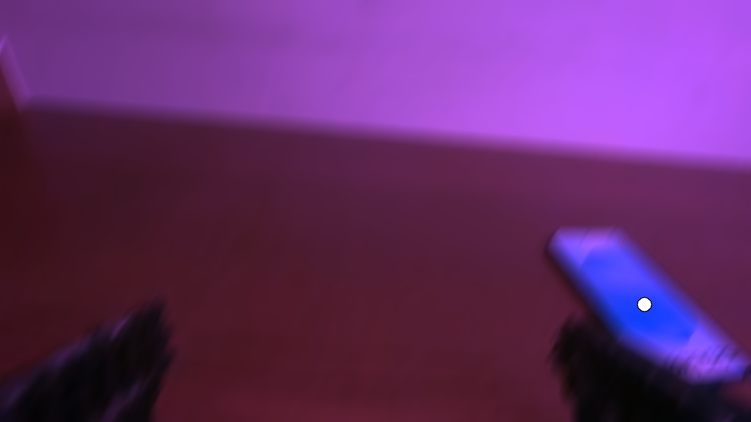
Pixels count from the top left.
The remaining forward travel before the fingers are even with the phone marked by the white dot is 198 mm.
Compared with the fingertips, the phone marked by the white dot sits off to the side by 225 mm to the right.
